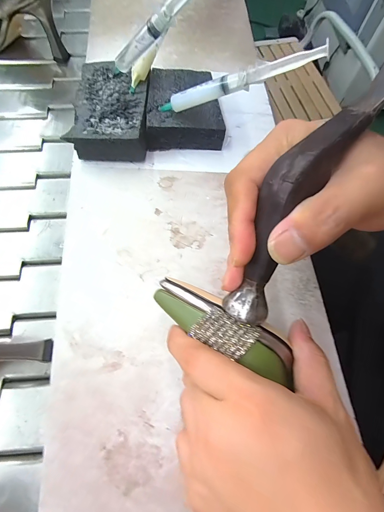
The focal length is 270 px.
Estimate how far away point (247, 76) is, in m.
0.25
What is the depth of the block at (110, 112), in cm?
31.6
